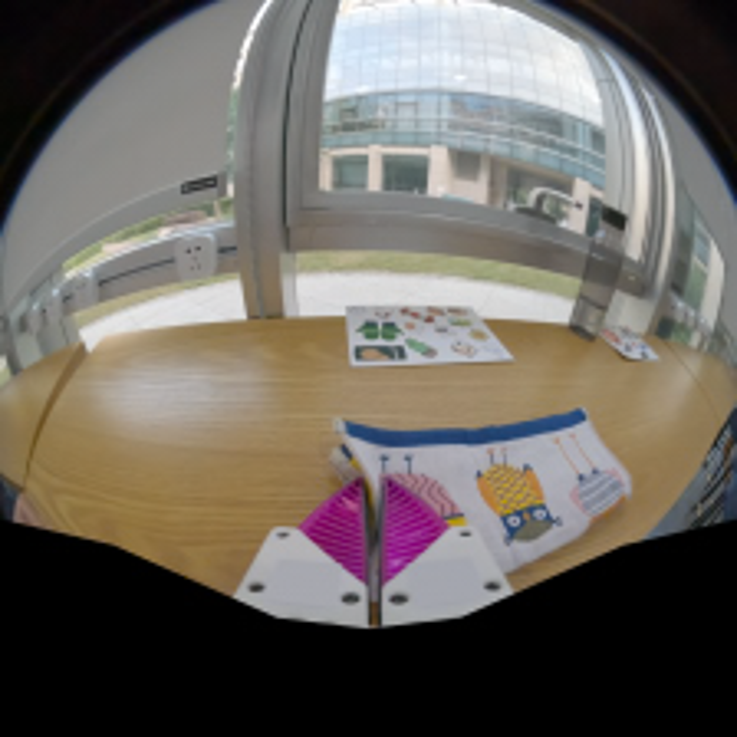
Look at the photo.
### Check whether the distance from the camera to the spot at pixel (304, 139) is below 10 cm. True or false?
false

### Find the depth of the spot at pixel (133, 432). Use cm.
I'd say 21.7 cm.

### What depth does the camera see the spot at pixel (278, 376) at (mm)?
302 mm.

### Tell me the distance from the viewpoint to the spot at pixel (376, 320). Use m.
Its depth is about 0.405 m.

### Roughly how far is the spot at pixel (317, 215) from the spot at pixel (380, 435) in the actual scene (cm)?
~32.9 cm

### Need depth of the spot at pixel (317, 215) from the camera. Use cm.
Around 37.8 cm.

